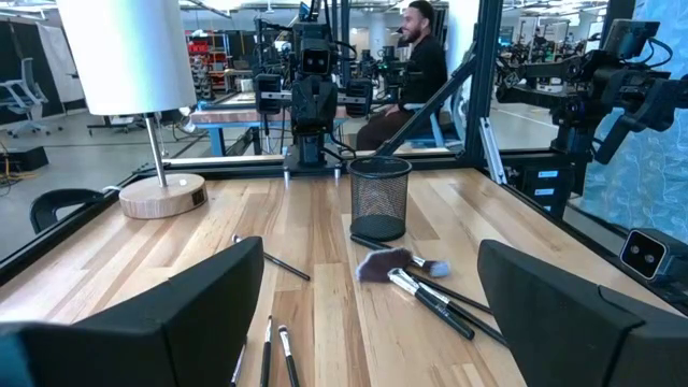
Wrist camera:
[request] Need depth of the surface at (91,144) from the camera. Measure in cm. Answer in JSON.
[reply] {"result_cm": 461}
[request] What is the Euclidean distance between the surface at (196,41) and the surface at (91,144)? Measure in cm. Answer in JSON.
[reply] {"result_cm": 208}
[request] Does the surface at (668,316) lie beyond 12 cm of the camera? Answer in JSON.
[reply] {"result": false}
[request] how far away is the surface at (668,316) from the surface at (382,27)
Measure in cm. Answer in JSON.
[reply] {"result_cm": 404}
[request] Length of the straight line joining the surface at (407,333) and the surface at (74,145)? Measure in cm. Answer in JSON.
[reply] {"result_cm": 568}
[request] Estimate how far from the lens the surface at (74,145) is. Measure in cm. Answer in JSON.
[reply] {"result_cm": 458}
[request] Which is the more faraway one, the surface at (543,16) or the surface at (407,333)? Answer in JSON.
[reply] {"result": "surface at (543,16)"}
